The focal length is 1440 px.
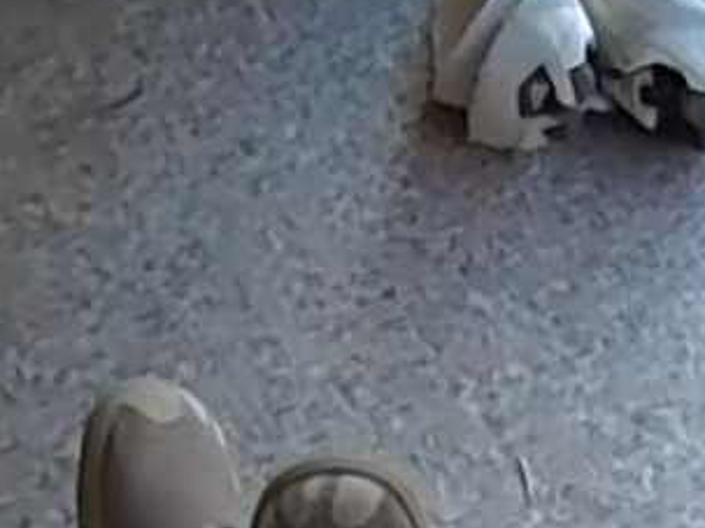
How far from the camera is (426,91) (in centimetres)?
120.5

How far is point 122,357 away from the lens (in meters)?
1.051

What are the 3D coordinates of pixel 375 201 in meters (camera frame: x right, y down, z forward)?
(0.020, -0.048, 1.132)

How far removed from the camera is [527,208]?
111.9 cm

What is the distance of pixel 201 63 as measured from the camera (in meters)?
1.251

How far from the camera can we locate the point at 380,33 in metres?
1.271

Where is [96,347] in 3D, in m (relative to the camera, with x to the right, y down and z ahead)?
(-0.178, 0.061, 1.057)

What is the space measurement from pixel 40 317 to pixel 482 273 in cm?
32.0

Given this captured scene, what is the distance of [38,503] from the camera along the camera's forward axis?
968mm

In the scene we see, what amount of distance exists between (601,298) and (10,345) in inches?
16.66

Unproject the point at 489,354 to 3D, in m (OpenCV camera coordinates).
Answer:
(0.098, 0.065, 1.025)

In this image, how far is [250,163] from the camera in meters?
1.167

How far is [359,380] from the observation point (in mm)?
1015

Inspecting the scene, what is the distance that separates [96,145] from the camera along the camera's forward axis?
3.906 ft
